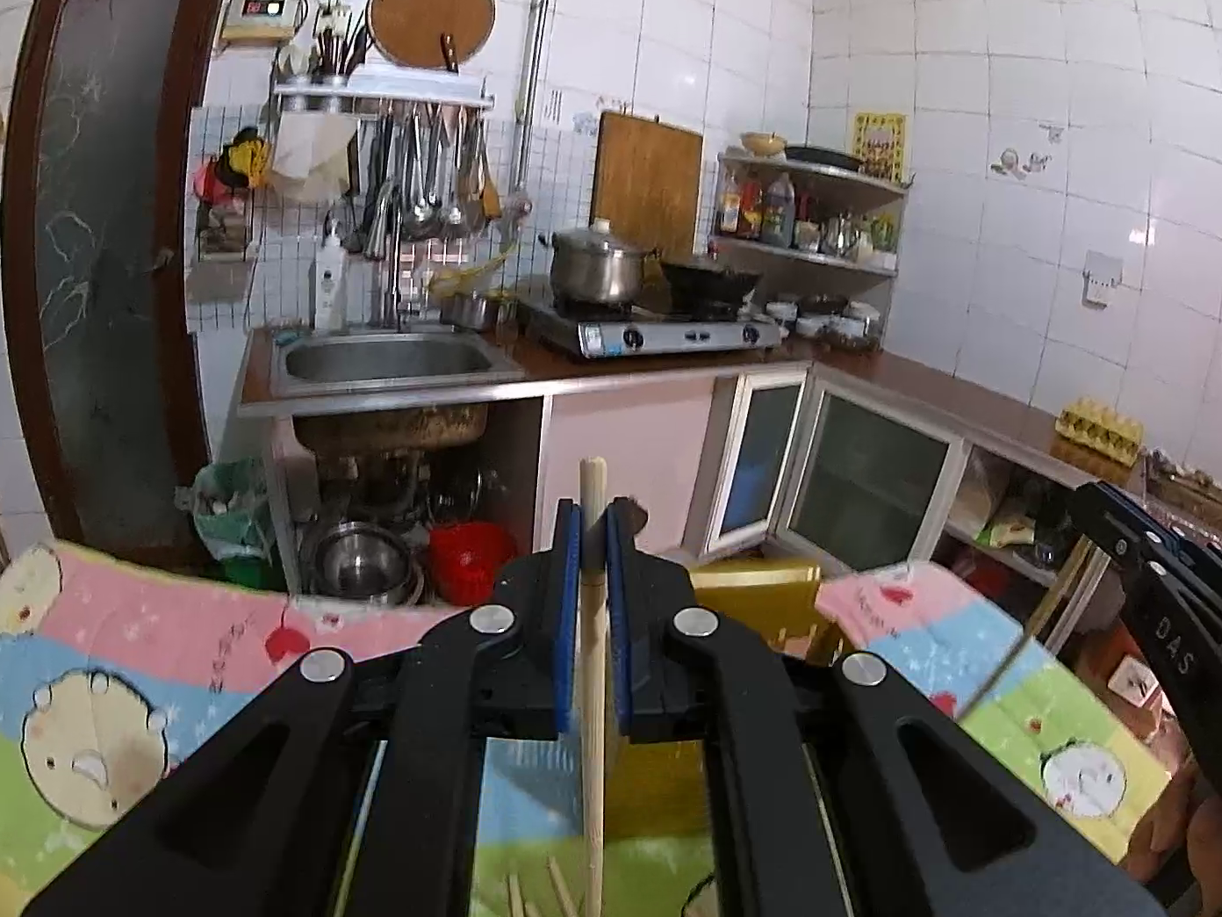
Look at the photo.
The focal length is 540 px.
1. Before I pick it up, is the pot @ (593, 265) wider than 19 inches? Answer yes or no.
no
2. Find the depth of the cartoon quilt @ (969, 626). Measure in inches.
approximately 16.2 inches
